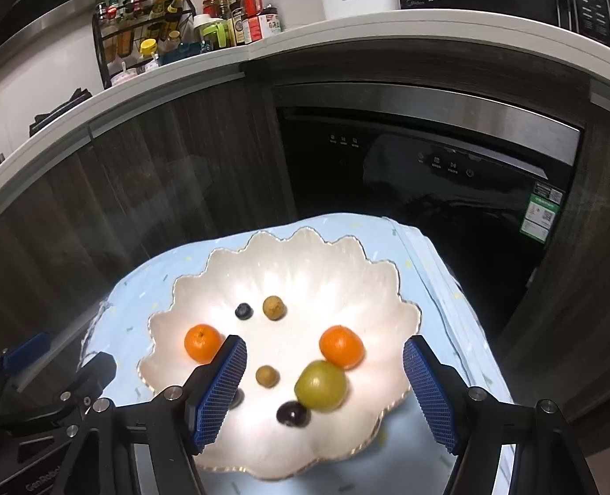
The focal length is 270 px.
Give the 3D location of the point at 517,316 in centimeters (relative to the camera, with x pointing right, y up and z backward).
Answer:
(37.9, -12.0, -36.4)

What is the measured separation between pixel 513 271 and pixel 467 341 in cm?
19.9

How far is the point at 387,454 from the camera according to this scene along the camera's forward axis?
0.179m

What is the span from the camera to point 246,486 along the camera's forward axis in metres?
0.172

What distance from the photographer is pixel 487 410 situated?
5.5 cm

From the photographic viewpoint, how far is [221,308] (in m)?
0.333

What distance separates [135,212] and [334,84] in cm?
46.8

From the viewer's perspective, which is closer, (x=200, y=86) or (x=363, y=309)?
(x=363, y=309)

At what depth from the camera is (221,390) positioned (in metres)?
0.083

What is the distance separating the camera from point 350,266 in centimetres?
30.6

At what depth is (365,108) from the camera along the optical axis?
40.6 centimetres

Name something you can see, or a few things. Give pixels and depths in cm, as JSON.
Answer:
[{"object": "green fruit", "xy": [321, 385], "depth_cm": 20.3}, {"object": "white scalloped bowl", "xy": [295, 252], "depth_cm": 34.4}, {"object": "dark grape", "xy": [293, 413], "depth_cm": 20.5}]

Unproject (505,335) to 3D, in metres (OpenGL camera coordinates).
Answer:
(0.392, -0.169, -0.403)

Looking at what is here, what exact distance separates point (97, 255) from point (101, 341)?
218 millimetres

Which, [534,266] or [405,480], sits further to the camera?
[534,266]

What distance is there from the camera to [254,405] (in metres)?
0.237

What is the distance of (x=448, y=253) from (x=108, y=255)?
0.692 meters
